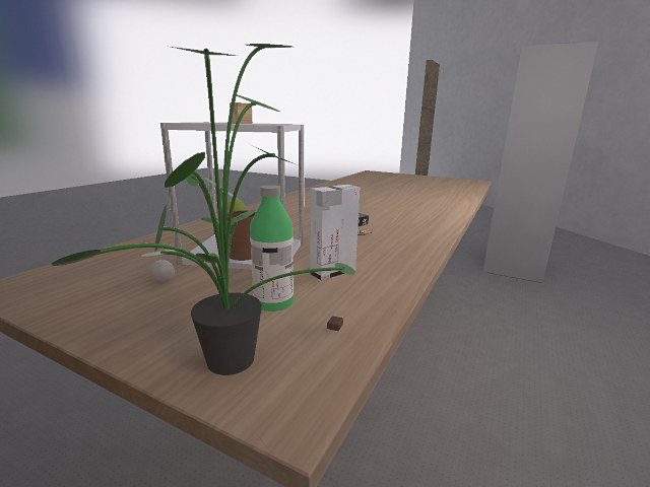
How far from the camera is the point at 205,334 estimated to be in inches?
16.40

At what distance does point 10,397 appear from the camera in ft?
4.040

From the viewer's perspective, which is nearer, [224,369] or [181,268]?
[224,369]

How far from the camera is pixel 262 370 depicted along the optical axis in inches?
17.79

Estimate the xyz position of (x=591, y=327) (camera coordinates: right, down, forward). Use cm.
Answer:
(124.8, 39.2, 172.7)

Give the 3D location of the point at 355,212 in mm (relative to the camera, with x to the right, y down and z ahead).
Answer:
(60, -60, 710)

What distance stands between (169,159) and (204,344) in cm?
41.3

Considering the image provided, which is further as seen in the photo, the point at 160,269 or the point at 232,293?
the point at 160,269

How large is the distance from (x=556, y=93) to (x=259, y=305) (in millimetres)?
2110

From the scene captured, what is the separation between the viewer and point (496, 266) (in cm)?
228.1

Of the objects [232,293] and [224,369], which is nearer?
[224,369]

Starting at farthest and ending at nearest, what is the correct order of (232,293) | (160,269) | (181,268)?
(181,268) > (160,269) > (232,293)

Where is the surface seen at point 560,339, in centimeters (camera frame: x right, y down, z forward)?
(103.6, 42.3, 162.5)

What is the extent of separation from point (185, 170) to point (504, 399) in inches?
52.76

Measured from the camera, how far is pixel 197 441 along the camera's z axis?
1078mm

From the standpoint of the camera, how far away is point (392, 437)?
43.52 inches

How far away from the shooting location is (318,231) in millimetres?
681

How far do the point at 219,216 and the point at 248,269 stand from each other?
1.197 feet

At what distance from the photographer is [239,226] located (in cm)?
73.8

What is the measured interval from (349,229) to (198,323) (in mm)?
373

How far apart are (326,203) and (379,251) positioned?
10.18 inches

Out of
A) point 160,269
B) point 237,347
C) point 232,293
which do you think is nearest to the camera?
point 237,347

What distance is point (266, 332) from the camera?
1.747ft
